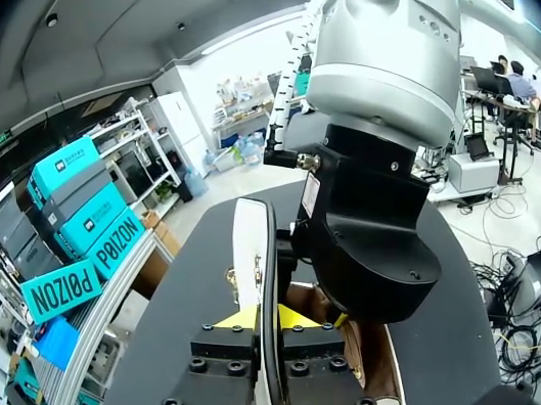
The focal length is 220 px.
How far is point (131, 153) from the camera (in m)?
2.657
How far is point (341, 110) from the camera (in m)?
0.101
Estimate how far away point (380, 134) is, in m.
0.095
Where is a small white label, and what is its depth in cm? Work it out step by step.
Position in the image: (312, 187)
Endpoints: (306, 211), (314, 177)
Size in pixels = √((314 - 306)² + (211 - 177)²) = 35 px
True size ≈ 2.4 cm
Distance from the camera = focal length · true size / size in pixels = 220 · 2.4 / 35 = 15.1 cm
